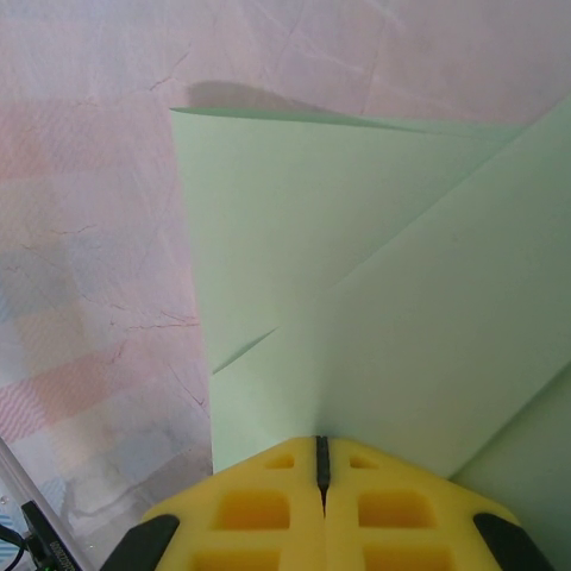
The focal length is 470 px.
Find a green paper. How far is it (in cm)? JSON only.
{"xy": [416, 356], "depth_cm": 7.1}
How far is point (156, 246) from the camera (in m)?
0.12
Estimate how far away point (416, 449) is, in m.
0.08
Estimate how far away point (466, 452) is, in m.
0.07
